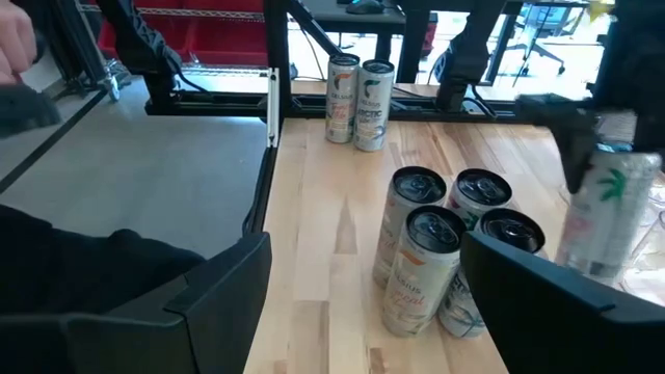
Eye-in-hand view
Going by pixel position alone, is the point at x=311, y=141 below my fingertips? Nope.
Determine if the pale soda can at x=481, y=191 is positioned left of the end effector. nope
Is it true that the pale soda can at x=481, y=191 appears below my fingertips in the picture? Nope.
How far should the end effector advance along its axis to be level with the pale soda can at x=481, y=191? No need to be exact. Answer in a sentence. For the fingertips to be even with the pale soda can at x=481, y=191, the arm must advance 8 inches.
